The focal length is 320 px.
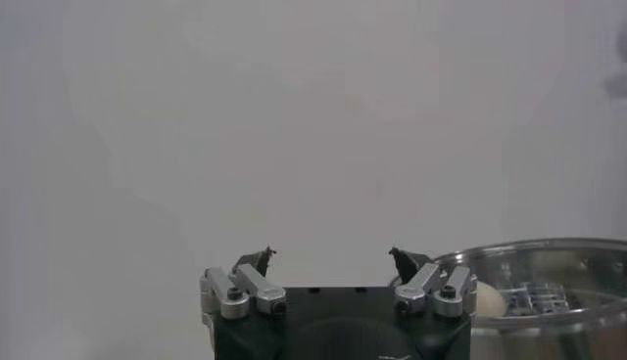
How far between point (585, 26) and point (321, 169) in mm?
648

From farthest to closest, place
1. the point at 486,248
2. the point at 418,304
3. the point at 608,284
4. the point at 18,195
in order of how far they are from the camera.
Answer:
the point at 18,195
the point at 486,248
the point at 608,284
the point at 418,304

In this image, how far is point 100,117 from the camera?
0.64m

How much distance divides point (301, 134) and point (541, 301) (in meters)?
0.49

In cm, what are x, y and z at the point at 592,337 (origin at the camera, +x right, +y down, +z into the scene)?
(21.5, 12.1, 24.8)

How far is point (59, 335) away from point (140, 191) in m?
0.33

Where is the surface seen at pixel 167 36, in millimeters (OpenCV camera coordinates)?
(-296, -289, 638)

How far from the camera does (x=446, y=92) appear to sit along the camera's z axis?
0.68 metres

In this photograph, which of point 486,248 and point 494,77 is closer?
point 486,248

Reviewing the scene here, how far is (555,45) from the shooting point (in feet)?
2.26

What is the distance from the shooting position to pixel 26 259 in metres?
0.64

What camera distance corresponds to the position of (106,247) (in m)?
0.65

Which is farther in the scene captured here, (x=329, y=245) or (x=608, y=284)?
(x=329, y=245)

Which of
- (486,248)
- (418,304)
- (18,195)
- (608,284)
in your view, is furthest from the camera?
(18,195)

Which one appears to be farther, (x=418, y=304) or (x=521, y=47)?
(x=521, y=47)

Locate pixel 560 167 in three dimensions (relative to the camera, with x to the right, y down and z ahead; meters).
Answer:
(0.530, -0.029, 0.688)

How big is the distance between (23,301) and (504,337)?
835 mm

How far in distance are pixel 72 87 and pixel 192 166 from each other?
0.28m

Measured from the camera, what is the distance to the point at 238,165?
0.66 meters

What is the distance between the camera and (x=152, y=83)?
642 mm

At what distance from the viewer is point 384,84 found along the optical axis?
2.216 ft

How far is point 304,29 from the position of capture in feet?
2.17

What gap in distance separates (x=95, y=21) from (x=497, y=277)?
85.8 centimetres
